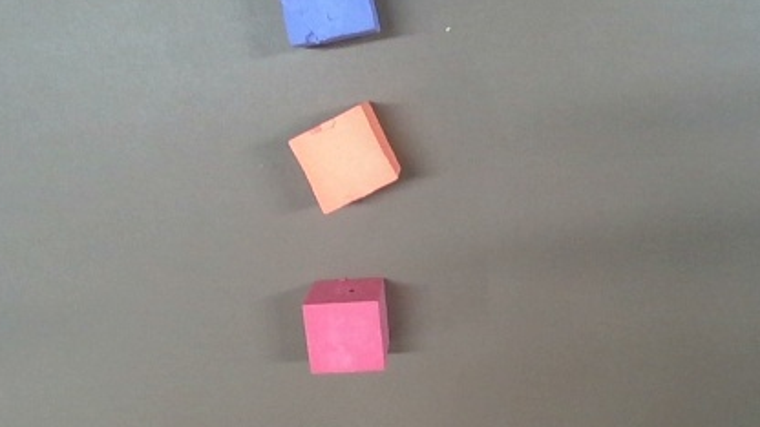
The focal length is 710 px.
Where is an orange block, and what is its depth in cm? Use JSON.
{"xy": [346, 156], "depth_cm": 52.6}
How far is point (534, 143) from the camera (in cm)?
56.8
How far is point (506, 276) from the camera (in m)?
0.601
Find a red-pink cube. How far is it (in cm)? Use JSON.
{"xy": [346, 322], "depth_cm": 55.6}
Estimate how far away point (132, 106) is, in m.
0.565
